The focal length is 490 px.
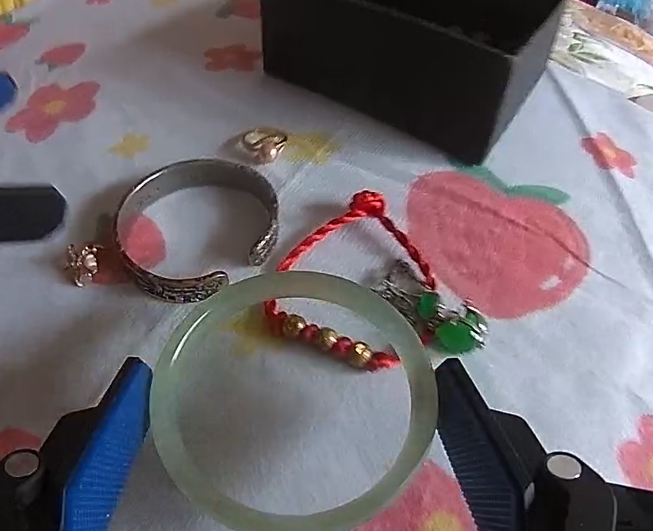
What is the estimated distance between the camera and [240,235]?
173 mm

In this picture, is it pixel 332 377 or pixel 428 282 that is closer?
pixel 332 377

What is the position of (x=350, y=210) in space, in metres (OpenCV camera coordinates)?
(0.009, -0.019, 0.174)

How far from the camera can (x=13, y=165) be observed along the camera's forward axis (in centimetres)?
19.1

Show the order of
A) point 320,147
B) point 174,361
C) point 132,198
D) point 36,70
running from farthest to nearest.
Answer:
point 36,70, point 320,147, point 132,198, point 174,361

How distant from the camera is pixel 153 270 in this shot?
16.1cm

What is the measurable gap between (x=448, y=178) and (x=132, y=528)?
17.2cm

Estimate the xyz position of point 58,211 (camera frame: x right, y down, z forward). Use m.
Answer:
(-0.076, -0.015, 0.123)

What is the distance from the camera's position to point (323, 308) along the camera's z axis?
0.513 ft

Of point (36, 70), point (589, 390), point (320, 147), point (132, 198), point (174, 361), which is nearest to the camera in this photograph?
point (174, 361)

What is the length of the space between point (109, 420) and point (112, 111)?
7.09 inches

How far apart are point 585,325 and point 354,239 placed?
91 mm

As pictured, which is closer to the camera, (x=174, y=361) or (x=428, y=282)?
(x=174, y=361)

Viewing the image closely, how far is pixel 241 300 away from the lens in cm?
12.7

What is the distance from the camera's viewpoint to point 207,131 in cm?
20.9

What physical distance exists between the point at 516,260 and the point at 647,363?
0.07 m

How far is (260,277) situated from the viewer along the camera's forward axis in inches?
5.03

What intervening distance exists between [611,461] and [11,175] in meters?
0.26

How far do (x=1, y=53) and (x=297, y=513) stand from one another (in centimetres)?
33.8

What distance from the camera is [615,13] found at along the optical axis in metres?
1.35

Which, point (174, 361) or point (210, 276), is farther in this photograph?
point (210, 276)

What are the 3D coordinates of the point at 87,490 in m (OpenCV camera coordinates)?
(-0.041, 0.040, 0.072)

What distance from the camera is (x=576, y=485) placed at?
69 millimetres
